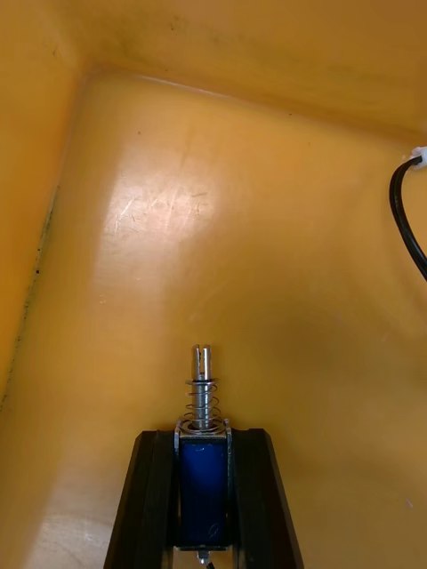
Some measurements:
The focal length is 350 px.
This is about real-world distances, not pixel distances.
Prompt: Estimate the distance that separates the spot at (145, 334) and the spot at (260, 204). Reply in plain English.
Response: roughly 5.3 cm

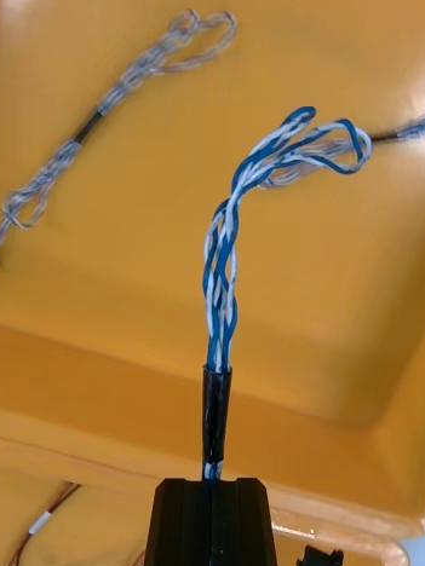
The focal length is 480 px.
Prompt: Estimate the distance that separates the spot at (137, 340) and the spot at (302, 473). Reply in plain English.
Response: roughly 11.8 cm

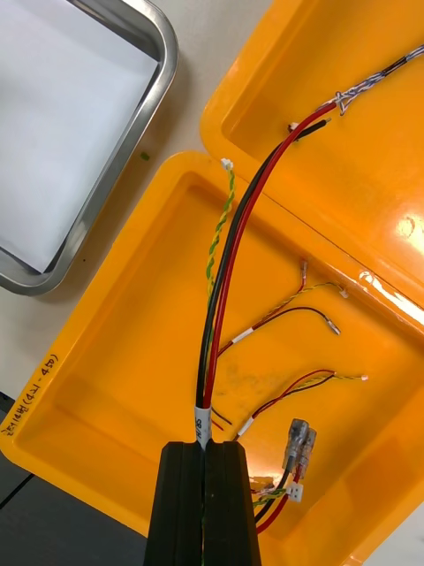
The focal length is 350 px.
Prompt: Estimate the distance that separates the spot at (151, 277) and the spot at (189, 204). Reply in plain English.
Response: roughly 7.6 cm

